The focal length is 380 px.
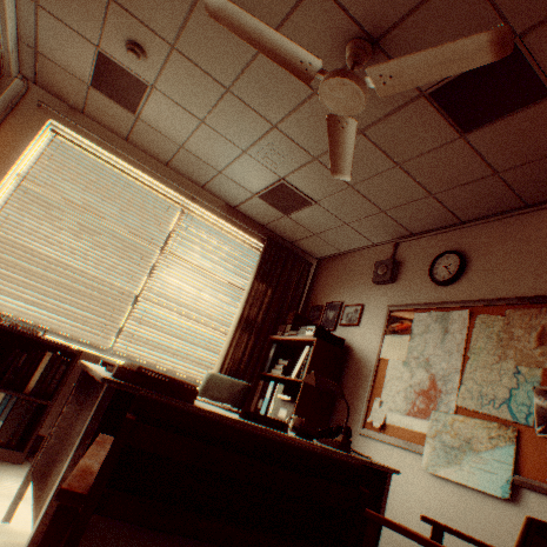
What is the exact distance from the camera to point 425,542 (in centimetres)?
157

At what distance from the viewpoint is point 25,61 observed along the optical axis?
164 inches

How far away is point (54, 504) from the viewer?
5.85 ft

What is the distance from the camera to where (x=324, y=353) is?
14.5 ft

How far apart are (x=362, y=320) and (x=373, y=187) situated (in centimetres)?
167

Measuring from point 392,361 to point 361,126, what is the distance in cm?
241

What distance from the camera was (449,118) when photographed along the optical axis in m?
2.80

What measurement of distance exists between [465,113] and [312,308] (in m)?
3.57

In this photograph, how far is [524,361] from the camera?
285 cm

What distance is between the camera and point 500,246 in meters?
3.48

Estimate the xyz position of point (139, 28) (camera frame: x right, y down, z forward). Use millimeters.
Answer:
(-1103, -2049, 3161)

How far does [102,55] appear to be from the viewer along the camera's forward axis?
11.9ft

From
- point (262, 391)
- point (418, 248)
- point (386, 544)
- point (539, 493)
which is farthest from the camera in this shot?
point (262, 391)

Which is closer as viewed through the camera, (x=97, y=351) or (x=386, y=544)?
(x=386, y=544)

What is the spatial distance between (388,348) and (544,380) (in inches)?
62.1

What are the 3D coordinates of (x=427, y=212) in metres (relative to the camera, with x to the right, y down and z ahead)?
(1.72, -0.68, 4.01)

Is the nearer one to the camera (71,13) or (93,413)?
(93,413)

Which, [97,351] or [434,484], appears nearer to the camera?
[434,484]

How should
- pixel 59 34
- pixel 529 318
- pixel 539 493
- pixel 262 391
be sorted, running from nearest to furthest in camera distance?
pixel 539 493
pixel 529 318
pixel 59 34
pixel 262 391

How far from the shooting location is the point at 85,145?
479 cm

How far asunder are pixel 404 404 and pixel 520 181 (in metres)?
2.32

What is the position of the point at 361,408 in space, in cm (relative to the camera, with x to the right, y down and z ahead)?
(97, 145, 405)

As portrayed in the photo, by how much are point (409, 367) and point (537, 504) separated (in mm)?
1485
